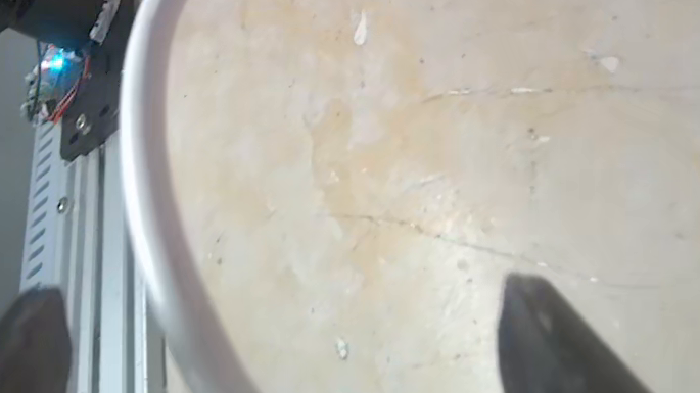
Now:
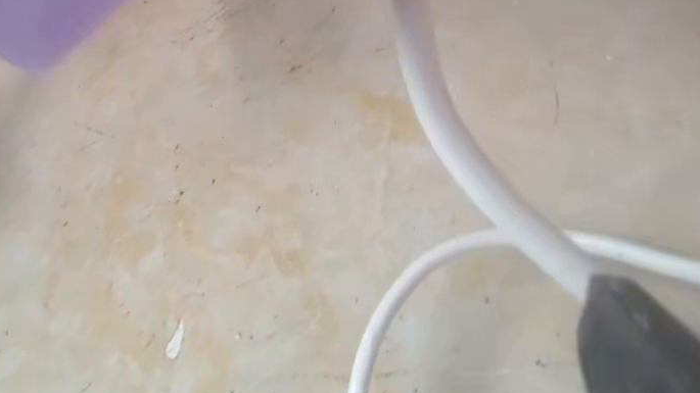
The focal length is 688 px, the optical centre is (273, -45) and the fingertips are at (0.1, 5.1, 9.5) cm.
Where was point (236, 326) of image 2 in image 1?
[415, 2]
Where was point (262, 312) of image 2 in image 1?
out of view
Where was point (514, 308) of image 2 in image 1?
out of view
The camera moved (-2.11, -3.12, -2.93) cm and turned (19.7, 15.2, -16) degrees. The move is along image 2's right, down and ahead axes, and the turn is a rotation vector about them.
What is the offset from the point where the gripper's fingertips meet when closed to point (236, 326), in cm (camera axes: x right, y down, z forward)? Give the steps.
Match in image 1: (415, 2)
Lens distortion: small, but non-square pixels can throw off triangulation
Depth: about 32.1 cm
Right of the camera: about -1.7 cm
Down from the camera: about 16.2 cm
From the fingertips = (right, down, depth) - fingertips = (-1.7, 16.2, 32.1) - (0.1, 5.1, 9.5) = (-1.8, 11.1, 22.6) cm
Would the fingertips close on that exact spot? no
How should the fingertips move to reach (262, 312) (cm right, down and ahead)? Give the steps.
Match in image 1: out of view, so can't triangulate
Depth: about 32.0 cm
Right of the camera: about -0.5 cm
Down from the camera: about 15.6 cm
From the fingertips = (right, down, depth) - fingertips = (-0.5, 15.6, 32.0) - (0.1, 5.1, 9.5) = (-0.6, 10.5, 22.5) cm
Would the fingertips close on that exact spot? no
